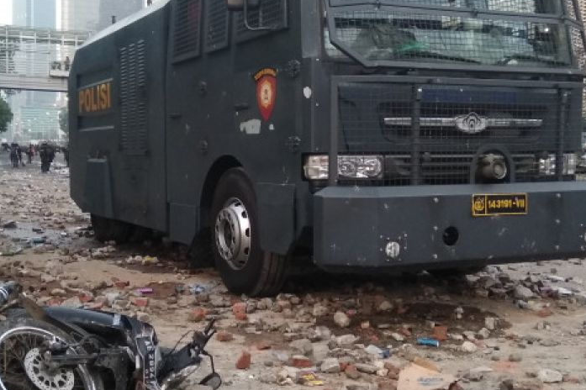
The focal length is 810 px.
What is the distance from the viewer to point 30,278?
735 cm

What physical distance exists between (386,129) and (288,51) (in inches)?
34.3

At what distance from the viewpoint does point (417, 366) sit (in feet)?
15.1

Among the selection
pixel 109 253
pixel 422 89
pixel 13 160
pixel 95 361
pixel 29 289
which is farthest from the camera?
pixel 13 160

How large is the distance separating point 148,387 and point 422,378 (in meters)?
1.45

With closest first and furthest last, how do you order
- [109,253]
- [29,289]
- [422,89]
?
1. [422,89]
2. [29,289]
3. [109,253]

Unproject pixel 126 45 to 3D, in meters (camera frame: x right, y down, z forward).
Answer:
(-1.84, -1.65, 8.82)

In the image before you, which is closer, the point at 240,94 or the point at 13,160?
the point at 240,94

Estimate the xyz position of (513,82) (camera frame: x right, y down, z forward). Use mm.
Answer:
(1551, -792, 5799)

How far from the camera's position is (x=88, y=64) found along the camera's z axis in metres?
10.2

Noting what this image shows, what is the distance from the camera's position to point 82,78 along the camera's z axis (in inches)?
414

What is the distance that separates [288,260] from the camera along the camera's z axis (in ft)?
20.0

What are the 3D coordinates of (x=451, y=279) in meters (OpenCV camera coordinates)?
(1.42, 0.76, 7.34)

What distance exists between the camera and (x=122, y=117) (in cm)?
890

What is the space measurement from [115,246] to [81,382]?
22.5 ft

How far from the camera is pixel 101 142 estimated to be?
9.64 m

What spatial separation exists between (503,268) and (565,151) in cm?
235

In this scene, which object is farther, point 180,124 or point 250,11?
point 180,124

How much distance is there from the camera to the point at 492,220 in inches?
223

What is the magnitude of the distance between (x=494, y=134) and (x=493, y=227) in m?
0.67

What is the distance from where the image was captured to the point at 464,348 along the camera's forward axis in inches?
205

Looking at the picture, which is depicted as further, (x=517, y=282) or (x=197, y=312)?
(x=517, y=282)

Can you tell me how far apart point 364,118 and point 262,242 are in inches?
48.5
